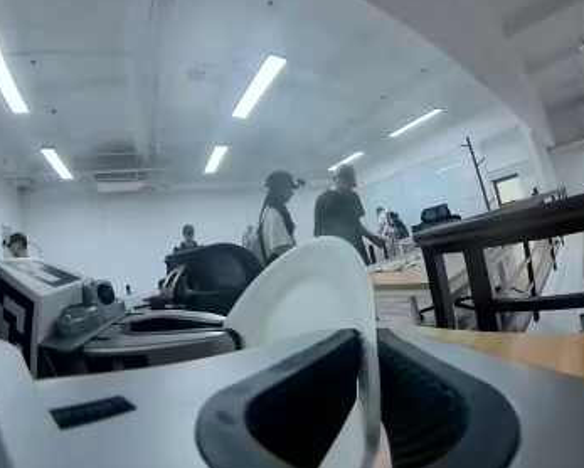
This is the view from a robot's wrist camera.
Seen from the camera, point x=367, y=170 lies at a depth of 245 in.
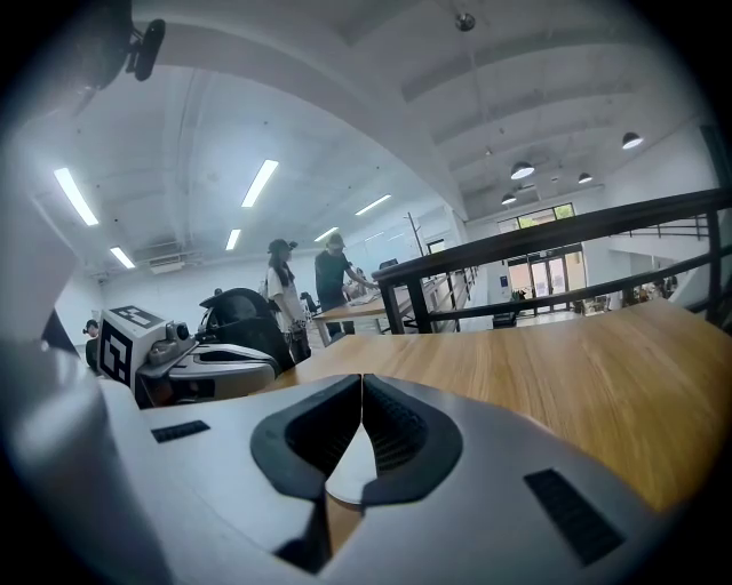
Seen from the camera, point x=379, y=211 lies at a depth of 222 in.
